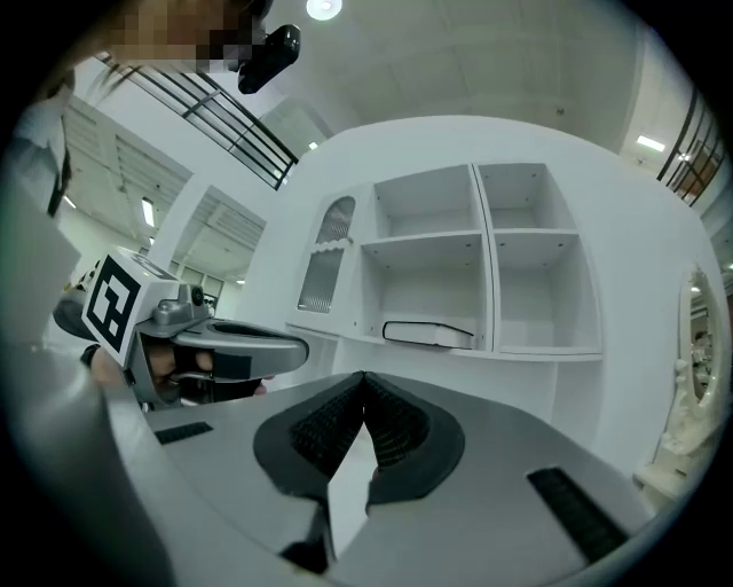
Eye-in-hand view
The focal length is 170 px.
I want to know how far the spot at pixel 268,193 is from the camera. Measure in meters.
1.874 m.
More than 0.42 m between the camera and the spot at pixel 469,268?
Yes.
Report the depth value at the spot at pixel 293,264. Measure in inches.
48.3 in.
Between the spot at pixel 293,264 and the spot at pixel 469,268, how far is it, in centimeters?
113.4 cm.
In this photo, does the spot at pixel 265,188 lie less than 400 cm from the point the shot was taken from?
Yes.
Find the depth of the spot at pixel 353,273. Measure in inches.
22.5 in.
